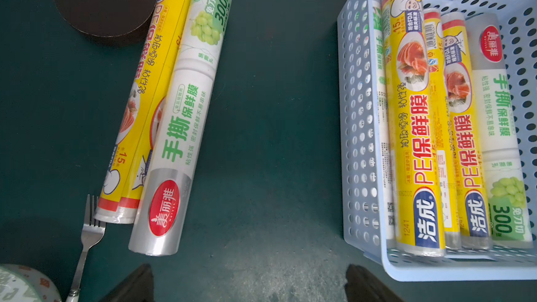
Would the centre of the photo get closer to the basket at pixel column 359, row 135 if the basket at pixel column 359, row 135 were nudged slightly leftward?
Yes.

Gripper's leading side when heading for the fork at pixel column 93, row 228, camera view: left or right?
Left.

To push the fork at pixel column 93, row 228 off the farther of the photo's left and right edges, which side of it do I poke, left or right?
Left.

